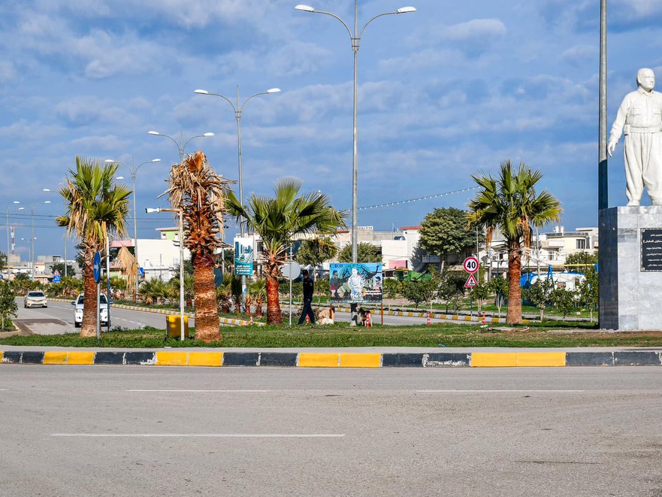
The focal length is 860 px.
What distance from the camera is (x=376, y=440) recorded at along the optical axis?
8.25 metres

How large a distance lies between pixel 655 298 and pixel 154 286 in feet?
156

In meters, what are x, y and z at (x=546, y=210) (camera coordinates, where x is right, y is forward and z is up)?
(7.35, 29.28, 1.30)

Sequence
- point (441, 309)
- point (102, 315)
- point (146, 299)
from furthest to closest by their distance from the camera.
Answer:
point (146, 299), point (441, 309), point (102, 315)

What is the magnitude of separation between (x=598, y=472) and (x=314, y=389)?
608cm

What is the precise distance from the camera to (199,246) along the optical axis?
67.8ft

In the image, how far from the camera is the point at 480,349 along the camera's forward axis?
1797 centimetres

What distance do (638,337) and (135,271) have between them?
17.6 meters

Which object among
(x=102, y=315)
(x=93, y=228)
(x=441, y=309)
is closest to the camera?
(x=93, y=228)

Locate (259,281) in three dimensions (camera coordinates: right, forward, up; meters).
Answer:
(-3.21, 38.88, -1.49)

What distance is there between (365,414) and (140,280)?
219 ft

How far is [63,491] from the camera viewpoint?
643cm

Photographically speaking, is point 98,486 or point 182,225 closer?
point 98,486

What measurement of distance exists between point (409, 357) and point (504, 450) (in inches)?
348

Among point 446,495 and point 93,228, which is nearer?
point 446,495

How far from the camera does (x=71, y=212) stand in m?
25.0

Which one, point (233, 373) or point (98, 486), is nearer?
point (98, 486)

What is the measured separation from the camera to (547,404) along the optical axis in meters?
10.4

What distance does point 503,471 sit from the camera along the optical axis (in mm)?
6818

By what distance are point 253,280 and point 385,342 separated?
29.4m

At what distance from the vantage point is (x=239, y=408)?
1051 centimetres

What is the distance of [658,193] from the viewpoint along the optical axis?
19963mm

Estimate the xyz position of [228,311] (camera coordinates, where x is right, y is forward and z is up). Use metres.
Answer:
(-5.11, 42.93, -3.13)
